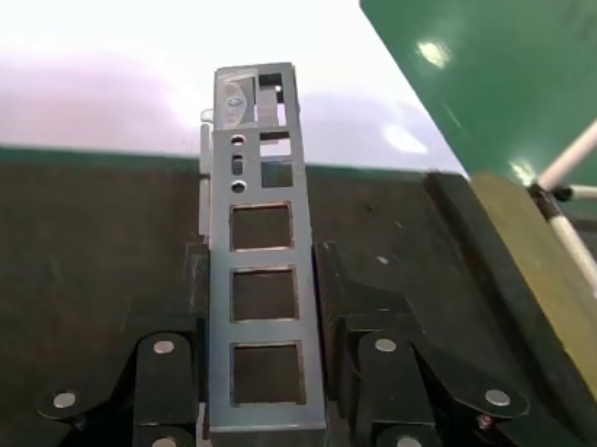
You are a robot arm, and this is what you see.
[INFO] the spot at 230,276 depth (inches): 6.2
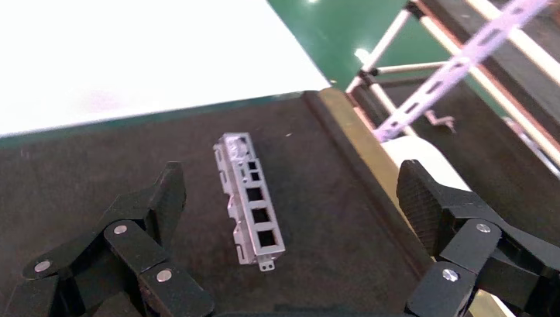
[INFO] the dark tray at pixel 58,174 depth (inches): 10.6
